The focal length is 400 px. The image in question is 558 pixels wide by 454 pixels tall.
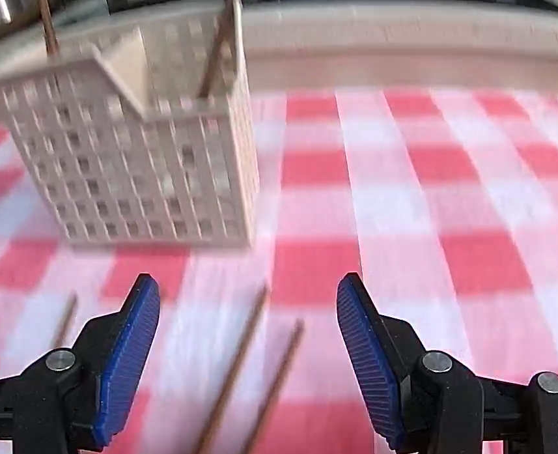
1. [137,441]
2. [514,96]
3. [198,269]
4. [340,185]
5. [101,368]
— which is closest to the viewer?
[101,368]

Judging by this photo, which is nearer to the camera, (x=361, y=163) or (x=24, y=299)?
(x=24, y=299)

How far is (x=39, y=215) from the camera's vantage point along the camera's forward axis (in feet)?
1.047

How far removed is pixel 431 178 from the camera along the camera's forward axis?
314mm

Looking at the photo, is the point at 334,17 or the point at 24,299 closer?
the point at 24,299

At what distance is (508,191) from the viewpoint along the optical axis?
291mm

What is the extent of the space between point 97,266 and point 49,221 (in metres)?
0.088

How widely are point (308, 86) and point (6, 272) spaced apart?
0.372m

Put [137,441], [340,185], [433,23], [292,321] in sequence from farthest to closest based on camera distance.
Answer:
[433,23] > [340,185] > [292,321] > [137,441]

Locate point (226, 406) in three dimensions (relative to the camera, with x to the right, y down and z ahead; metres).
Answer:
(-0.025, 0.091, 0.188)

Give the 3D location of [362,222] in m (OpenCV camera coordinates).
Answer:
(0.060, -0.003, 0.283)

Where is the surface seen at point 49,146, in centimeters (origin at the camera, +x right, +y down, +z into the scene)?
(-14.1, -4.7, 21.4)

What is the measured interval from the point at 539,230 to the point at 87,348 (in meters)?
0.294

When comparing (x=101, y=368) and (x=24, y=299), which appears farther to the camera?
(x=24, y=299)

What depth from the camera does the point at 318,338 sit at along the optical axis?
8.50 inches

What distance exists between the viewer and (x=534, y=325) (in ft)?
0.658

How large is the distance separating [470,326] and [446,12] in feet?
1.178

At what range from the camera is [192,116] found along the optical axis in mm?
198

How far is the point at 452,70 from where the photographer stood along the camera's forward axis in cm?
42.0

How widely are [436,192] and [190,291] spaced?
199 mm

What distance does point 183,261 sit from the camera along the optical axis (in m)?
0.267

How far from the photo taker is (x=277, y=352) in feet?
0.692

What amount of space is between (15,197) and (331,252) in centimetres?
31.3
